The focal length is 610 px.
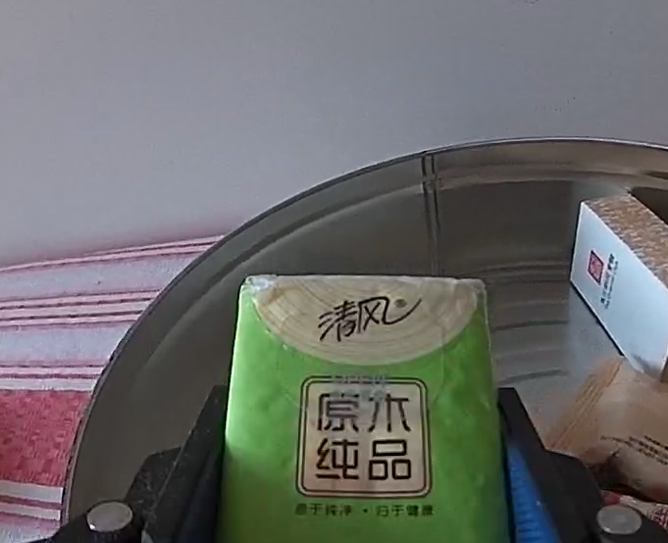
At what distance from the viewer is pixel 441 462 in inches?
3.55

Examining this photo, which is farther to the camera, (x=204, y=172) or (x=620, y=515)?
(x=204, y=172)

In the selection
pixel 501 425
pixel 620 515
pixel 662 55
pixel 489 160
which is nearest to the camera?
pixel 620 515

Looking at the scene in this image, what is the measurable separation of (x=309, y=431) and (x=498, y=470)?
1.21 inches

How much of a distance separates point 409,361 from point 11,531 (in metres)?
0.183

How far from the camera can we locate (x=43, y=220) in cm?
37.9

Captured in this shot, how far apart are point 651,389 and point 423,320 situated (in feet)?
0.371

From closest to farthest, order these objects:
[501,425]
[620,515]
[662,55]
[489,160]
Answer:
1. [620,515]
2. [501,425]
3. [489,160]
4. [662,55]

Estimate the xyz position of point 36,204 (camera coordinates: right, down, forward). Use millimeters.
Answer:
(-201, -43, 371)

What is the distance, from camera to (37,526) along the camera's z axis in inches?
7.57

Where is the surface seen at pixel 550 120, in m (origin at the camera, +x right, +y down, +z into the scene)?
(0.129, -0.090, 0.337)

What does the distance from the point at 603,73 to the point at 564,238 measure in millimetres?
121

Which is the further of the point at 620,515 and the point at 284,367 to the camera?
the point at 284,367

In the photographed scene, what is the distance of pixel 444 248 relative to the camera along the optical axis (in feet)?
0.935

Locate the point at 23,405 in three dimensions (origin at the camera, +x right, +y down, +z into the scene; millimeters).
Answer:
(-143, 63, 248)

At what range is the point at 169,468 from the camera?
9.0cm

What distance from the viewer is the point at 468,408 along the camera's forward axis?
0.096m

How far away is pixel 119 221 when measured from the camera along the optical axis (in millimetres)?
380

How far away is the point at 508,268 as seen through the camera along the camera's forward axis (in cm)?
27.6

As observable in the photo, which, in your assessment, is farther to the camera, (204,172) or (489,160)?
(204,172)

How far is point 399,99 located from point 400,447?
0.273 m

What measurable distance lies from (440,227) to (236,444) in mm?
207

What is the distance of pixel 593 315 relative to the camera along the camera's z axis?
0.242 meters
